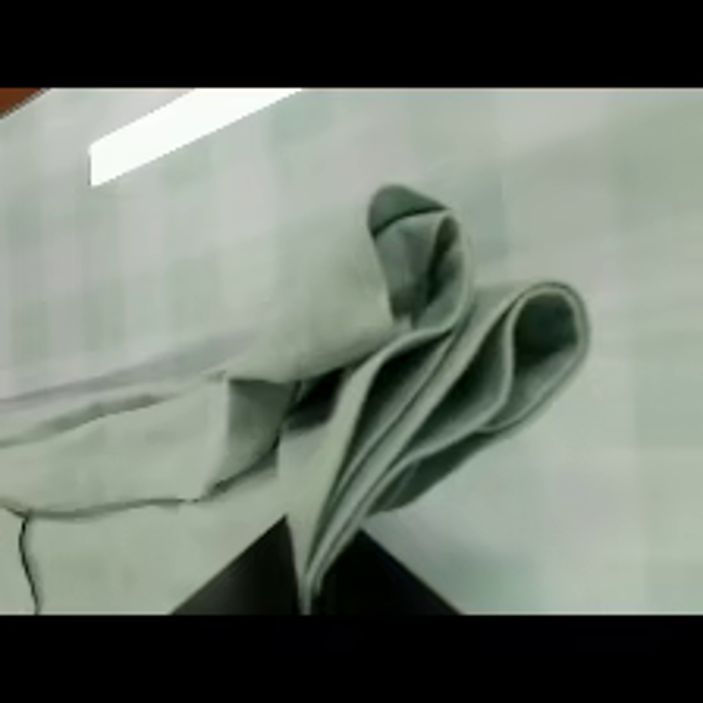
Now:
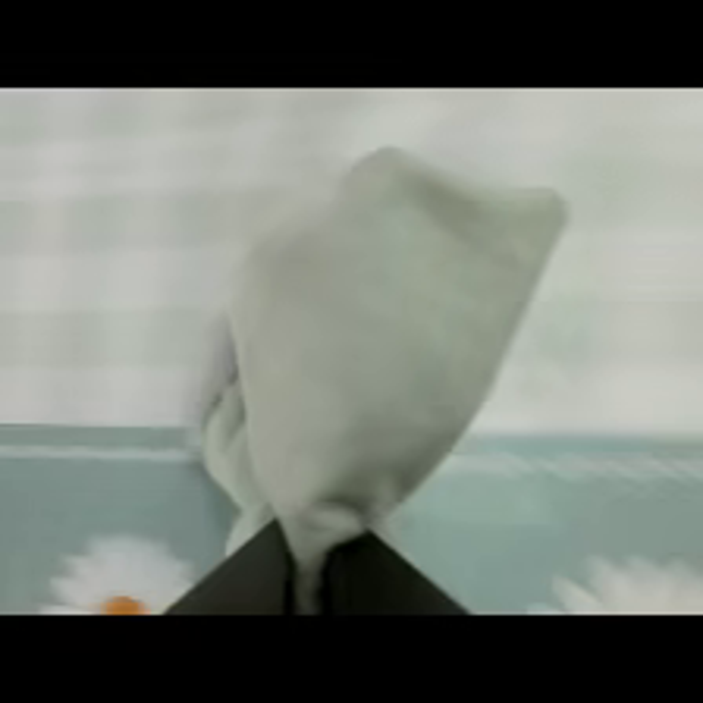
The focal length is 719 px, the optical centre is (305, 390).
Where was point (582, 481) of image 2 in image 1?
out of view
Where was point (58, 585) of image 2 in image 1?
out of view
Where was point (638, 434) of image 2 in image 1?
out of view
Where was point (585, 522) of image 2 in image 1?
out of view
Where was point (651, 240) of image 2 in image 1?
out of view
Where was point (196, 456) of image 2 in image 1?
out of view
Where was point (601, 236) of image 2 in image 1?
out of view
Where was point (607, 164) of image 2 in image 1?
out of view
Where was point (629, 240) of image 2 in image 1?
out of view
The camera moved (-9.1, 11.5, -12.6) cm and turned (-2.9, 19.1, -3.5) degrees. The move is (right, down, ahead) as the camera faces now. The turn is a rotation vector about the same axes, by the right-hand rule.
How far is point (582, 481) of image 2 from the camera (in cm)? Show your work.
Same point in image 1: out of view, so can't triangulate
Estimated depth ~ 39.0 cm
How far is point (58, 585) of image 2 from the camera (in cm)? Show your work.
Same point in image 1: out of view, so can't triangulate
Estimated depth ~ 48.4 cm
